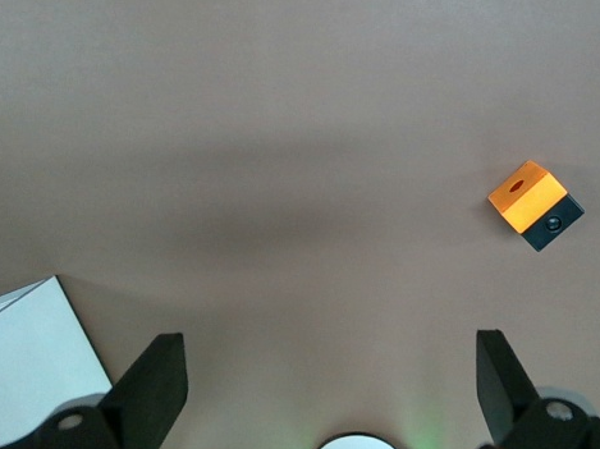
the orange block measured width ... 7.1 centimeters.
